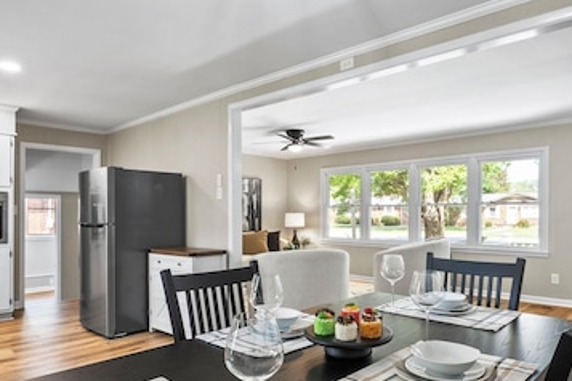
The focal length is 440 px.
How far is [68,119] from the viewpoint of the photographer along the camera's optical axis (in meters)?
5.68

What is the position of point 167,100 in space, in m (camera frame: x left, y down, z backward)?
(1.25, -0.95, -4.83)

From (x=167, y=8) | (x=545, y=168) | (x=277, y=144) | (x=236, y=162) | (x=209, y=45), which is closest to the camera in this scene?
(x=167, y=8)

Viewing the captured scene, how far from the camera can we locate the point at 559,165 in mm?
5611

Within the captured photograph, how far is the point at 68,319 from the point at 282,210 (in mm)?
4830

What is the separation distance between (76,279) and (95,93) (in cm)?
312

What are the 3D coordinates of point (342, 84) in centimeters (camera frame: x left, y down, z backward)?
(-44, -81, -343)

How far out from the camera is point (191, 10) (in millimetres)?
2794

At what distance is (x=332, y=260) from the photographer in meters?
3.12

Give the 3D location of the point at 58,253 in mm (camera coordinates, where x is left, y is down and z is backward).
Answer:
(3180, 903, -6295)

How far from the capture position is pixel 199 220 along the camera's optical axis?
476 centimetres

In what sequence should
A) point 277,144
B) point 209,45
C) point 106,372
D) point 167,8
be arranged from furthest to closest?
point 277,144
point 209,45
point 167,8
point 106,372

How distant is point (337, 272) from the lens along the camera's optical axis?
123 inches

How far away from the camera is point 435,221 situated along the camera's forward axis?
7015 millimetres

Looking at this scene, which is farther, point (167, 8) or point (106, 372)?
point (167, 8)

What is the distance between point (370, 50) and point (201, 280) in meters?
2.17

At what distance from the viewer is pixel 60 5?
275cm

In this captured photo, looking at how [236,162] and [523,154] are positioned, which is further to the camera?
[523,154]

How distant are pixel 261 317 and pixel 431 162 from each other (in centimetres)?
655

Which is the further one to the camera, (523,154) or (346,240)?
(346,240)

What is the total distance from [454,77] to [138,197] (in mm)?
3257

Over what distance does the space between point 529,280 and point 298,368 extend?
5.57m

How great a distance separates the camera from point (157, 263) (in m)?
4.54
